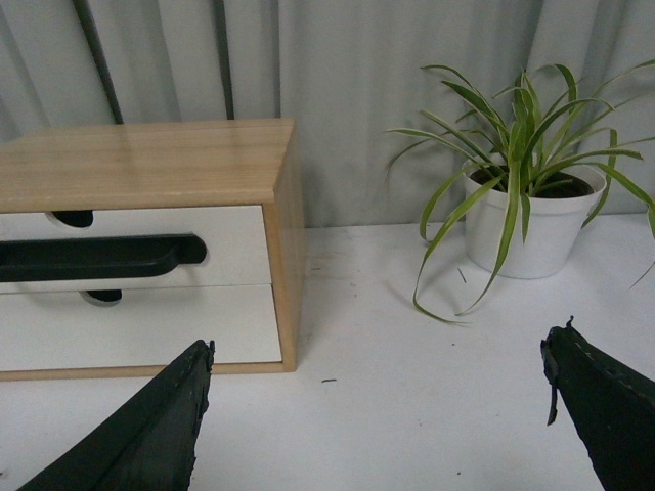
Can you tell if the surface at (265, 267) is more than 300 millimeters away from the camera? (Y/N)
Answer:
Y
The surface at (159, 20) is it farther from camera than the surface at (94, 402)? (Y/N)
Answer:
Y
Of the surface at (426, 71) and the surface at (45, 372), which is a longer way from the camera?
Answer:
the surface at (426, 71)
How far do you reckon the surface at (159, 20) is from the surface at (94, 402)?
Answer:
around 468 millimeters
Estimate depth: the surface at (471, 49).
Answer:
around 555 millimeters
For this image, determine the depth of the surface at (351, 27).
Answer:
around 538 millimeters
